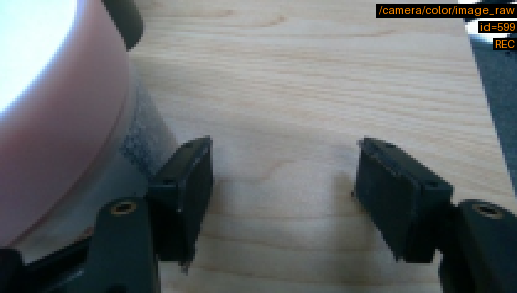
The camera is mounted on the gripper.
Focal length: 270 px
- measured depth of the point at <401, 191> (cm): 7
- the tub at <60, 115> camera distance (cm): 5
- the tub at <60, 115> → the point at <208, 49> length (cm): 11
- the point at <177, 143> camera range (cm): 12
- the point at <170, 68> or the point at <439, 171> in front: point at <439, 171>
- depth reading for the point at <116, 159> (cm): 7
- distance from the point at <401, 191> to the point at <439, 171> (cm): 6
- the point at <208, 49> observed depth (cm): 15
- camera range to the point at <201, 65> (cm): 14
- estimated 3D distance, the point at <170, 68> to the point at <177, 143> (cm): 5
